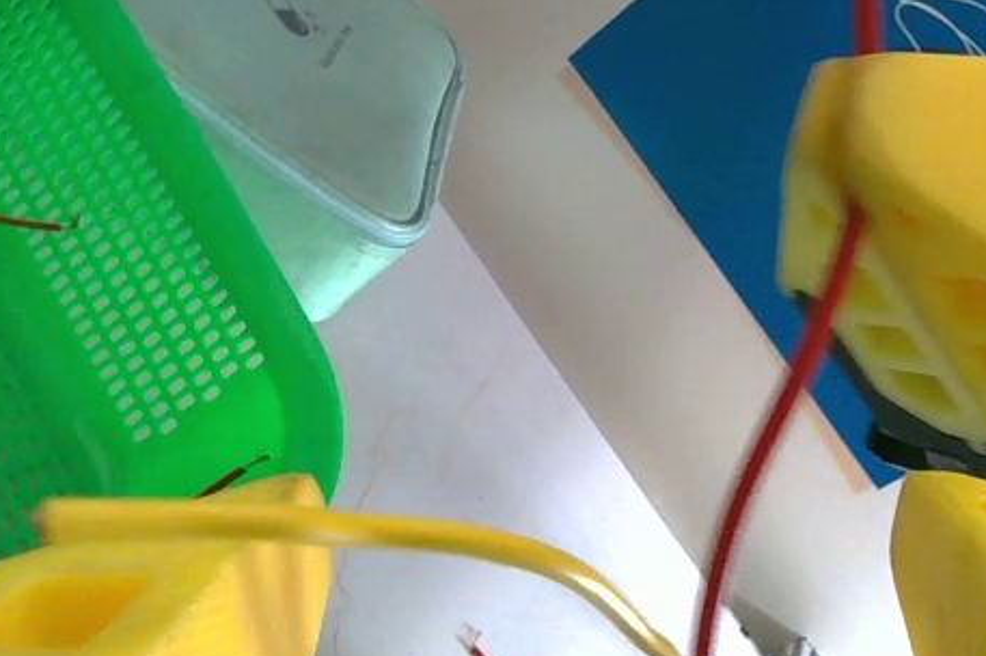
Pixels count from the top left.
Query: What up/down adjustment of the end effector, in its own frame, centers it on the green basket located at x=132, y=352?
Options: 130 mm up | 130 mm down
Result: 130 mm down
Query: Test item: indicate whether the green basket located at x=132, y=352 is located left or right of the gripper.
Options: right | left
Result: left
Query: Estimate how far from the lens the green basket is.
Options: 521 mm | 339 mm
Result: 339 mm
